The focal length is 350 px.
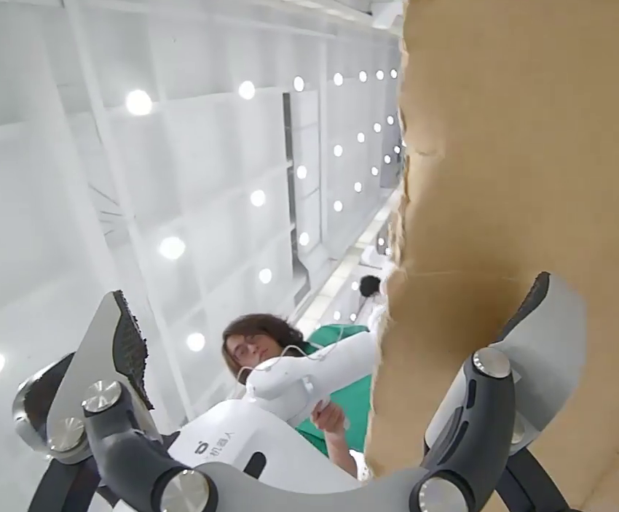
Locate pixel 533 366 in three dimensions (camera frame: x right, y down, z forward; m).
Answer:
(0.052, 0.027, 0.079)

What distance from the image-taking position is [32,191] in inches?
99.95

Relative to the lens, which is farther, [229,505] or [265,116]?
[265,116]

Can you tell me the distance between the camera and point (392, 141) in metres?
6.817

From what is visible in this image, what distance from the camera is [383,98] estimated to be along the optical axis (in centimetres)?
684.2

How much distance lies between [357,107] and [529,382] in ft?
22.411

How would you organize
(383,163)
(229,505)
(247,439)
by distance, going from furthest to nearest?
(383,163), (247,439), (229,505)

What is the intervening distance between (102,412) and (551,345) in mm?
103

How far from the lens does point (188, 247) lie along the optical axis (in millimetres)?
3894

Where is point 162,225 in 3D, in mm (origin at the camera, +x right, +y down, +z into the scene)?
(-1552, -277, 3629)

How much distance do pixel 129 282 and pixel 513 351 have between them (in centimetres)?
375.3

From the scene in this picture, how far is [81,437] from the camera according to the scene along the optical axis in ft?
0.255

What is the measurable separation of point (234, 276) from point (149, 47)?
102.85 inches

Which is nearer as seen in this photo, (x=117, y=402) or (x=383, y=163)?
(x=117, y=402)

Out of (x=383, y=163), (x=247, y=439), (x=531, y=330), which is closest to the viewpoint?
(x=531, y=330)

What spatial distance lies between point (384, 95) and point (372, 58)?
0.701m

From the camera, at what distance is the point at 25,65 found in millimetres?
2399

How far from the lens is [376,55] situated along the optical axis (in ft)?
21.551

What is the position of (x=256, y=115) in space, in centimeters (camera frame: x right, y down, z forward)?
(-75.2, -174.2, 451.6)

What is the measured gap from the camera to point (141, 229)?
135.29 inches

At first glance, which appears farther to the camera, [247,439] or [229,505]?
[247,439]

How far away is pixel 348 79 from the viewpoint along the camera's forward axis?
6082mm

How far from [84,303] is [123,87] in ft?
6.155
